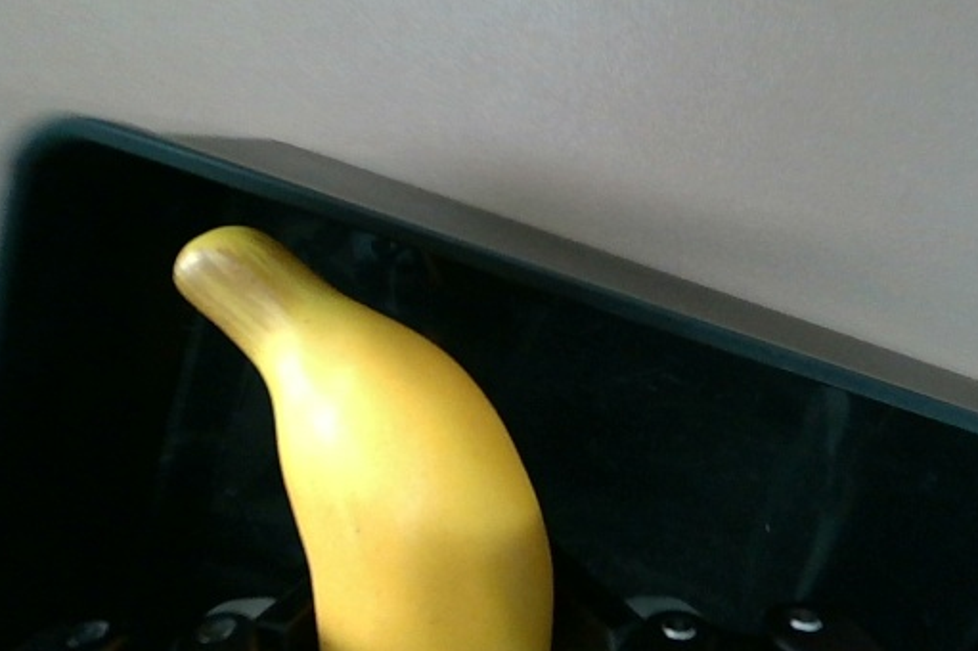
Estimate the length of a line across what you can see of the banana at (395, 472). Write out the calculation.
True size ≈ 3.6 cm
Edge pixels: (291, 506), (508, 436)
Size in the image = √((508 − 291)² + (506 − 436)²) = 228 px
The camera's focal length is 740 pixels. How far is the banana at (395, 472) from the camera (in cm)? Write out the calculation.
Distance from the camera = focal length × true size / size in the image = 740 × 3.6 / 228 = 11.7 cm
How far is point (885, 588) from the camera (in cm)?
27.1
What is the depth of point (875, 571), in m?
0.269
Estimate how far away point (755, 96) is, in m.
0.226
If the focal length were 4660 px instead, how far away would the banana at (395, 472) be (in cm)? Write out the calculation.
Distance from the camera = focal length × true size / size in the image = 4660 × 3.6 / 228 = 73.6 cm
